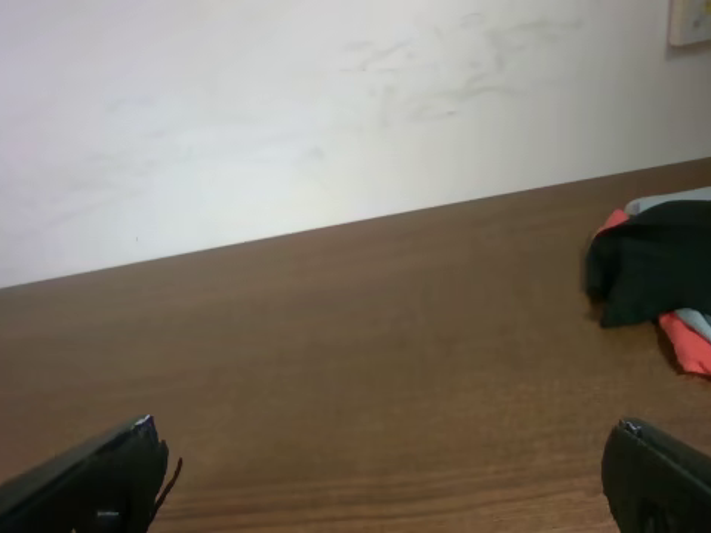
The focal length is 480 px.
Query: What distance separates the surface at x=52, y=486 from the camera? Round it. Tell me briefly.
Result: The surface at x=52, y=486 is at a depth of 0.07 m.
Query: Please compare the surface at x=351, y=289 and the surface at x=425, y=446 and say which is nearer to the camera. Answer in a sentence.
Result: Comparing the surface at x=351, y=289 and the surface at x=425, y=446, the smaller distance from the camera belongs to the surface at x=425, y=446.
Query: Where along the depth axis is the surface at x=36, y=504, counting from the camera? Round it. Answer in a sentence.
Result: The distance from the camera to the surface at x=36, y=504 is 0.06 m.
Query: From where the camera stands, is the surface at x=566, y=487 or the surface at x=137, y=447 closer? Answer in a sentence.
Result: Between the surface at x=566, y=487 and the surface at x=137, y=447, the lens is nearest to the surface at x=137, y=447.
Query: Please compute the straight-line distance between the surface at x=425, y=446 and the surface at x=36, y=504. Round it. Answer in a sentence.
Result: The straight-line distance between the surface at x=425, y=446 and the surface at x=36, y=504 is 0.26 m.
